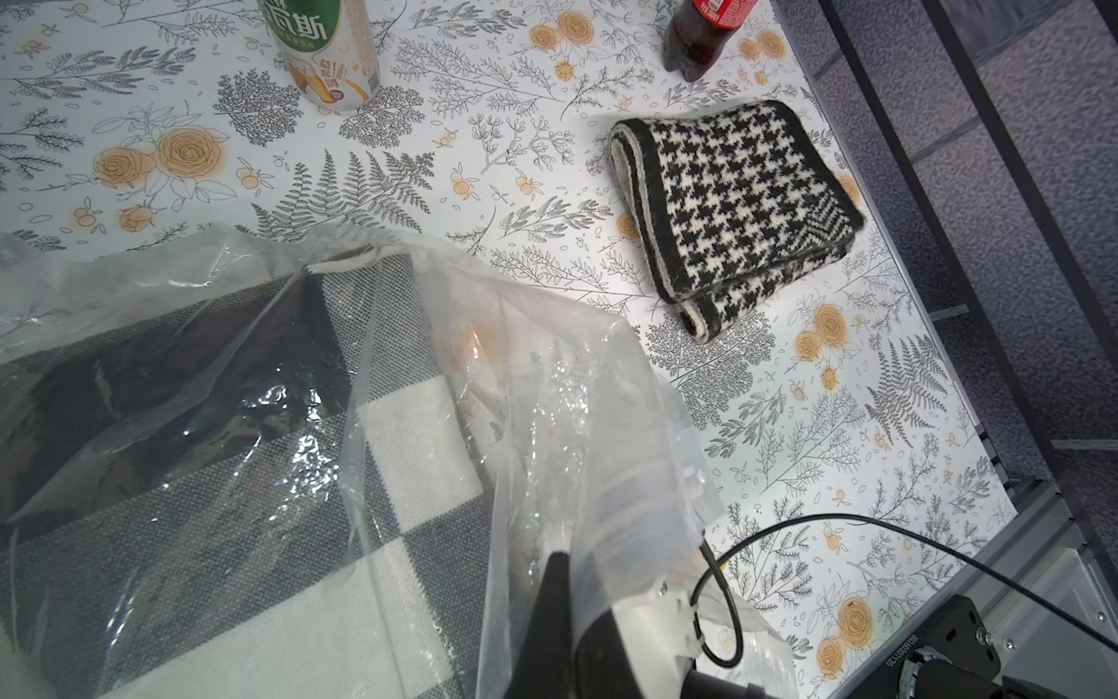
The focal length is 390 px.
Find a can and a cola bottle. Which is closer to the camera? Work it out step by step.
Can: at (328, 52), depth ≈ 26.7 cm
Cola bottle: at (696, 49), depth ≈ 40.1 cm
Depths: 26.7 < 40.1
Closer to the camera: can
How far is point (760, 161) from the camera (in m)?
0.38
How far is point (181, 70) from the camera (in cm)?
29.7
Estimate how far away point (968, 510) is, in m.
0.42
